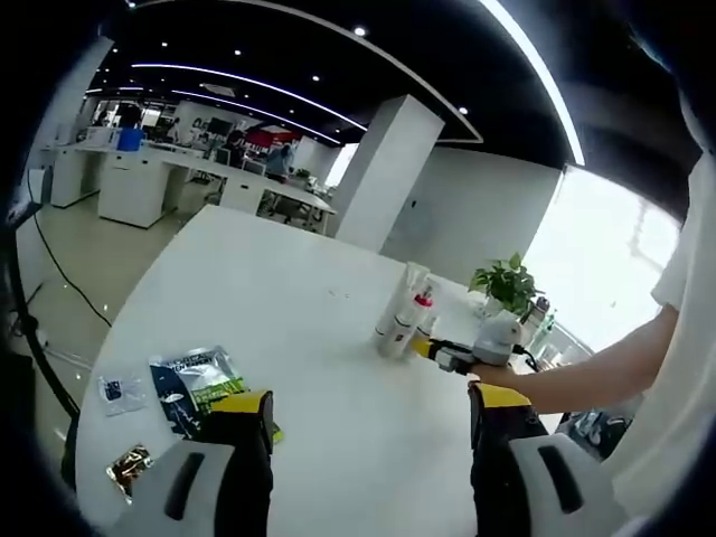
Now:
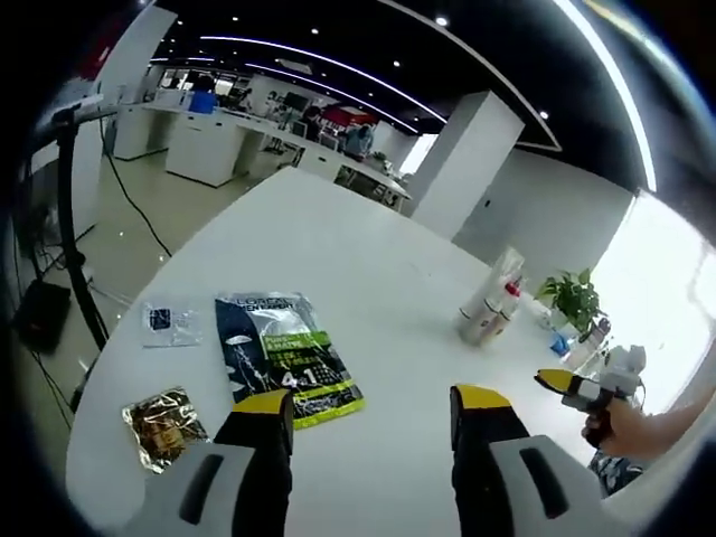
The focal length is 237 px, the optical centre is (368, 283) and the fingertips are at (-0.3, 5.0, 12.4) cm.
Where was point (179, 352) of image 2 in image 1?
[133, 416]
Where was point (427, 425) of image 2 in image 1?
[353, 445]
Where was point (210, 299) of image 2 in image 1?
[147, 365]
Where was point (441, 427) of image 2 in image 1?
[367, 445]
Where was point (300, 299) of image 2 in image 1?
[218, 351]
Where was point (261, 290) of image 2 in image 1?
[186, 349]
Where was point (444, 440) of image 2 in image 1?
[373, 456]
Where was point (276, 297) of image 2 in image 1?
[198, 353]
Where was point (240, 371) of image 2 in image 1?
[180, 424]
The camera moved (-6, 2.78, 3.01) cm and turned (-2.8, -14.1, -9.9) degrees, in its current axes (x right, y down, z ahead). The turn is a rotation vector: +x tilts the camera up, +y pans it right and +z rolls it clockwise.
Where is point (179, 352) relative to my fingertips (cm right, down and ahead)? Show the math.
In image 1: (133, 416)
Lens distortion: too large to triangulate
Depth ≈ 14.4 cm
Right of the camera ≈ -15.7 cm
Down from the camera ≈ 5.7 cm
Offset = (right, down, depth) - fingertips = (-15.7, 5.7, 14.4) - (-0.3, 5.0, 12.4) = (-15.4, 0.7, 2.0) cm
Would closing now pinch that exact spot? no
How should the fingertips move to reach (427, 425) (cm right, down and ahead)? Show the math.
In image 1: (353, 445)
Lens distortion: too large to triangulate
Depth ≈ 21.6 cm
Right of the camera ≈ 6.4 cm
Down from the camera ≈ 15.2 cm
Offset = (right, down, depth) - fingertips = (6.4, 15.2, 21.6) - (-0.3, 5.0, 12.4) = (6.7, 10.2, 9.2) cm
Would closing now pinch that exact spot? no
